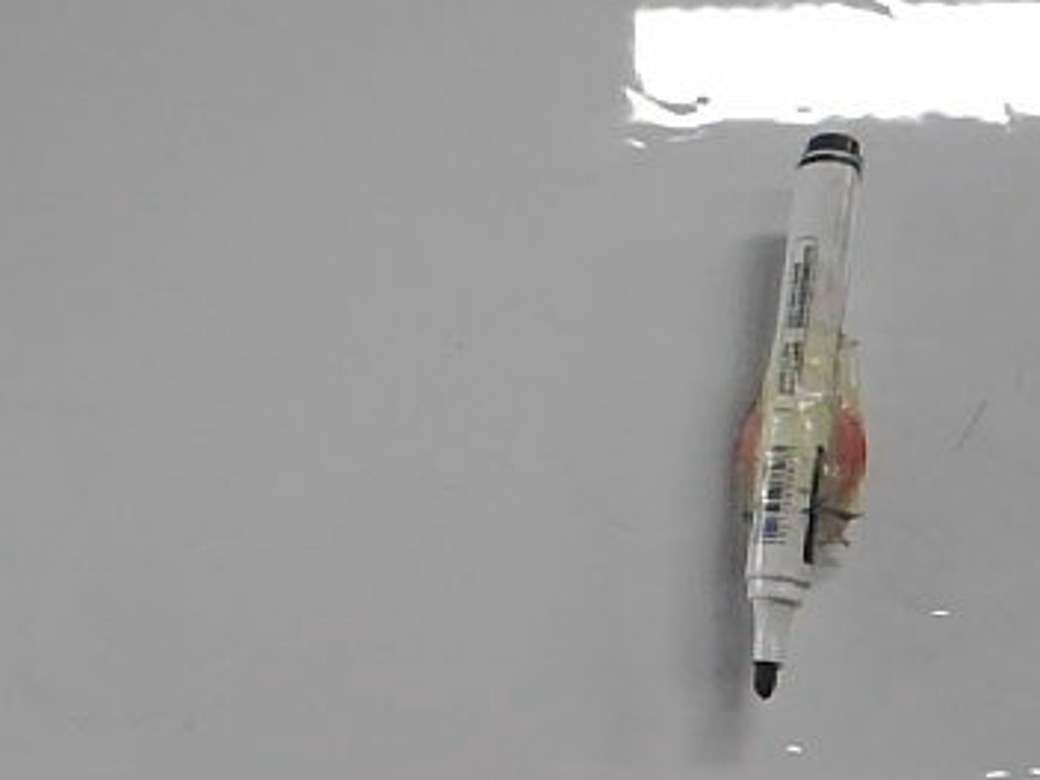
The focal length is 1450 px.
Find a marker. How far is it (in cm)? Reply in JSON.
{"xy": [808, 450], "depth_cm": 33.6}
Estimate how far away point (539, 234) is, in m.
0.377
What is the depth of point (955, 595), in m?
0.350
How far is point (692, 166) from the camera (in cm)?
38.2
